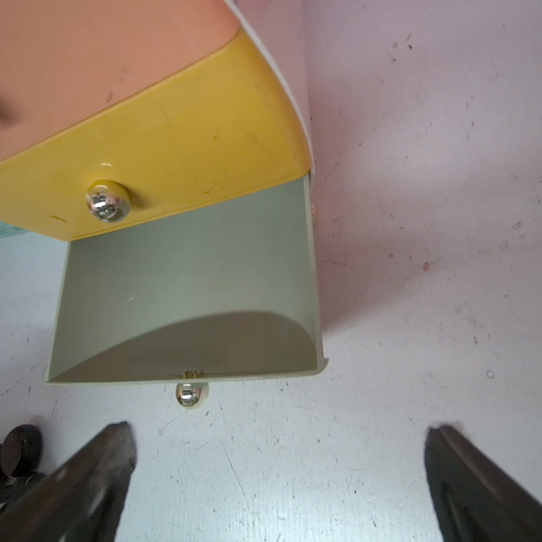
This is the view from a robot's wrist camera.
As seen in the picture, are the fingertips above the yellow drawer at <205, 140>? No.
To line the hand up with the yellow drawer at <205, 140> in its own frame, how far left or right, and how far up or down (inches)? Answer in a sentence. The in-plane displacement from the gripper axis to the yellow drawer at <205, 140> amounts to 1.6 in left and 2.9 in up.
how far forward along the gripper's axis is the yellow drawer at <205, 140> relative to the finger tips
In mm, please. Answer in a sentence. Only counting the approach direction, the yellow drawer at <205, 140> is forward of the fingertip plane by 94 mm.
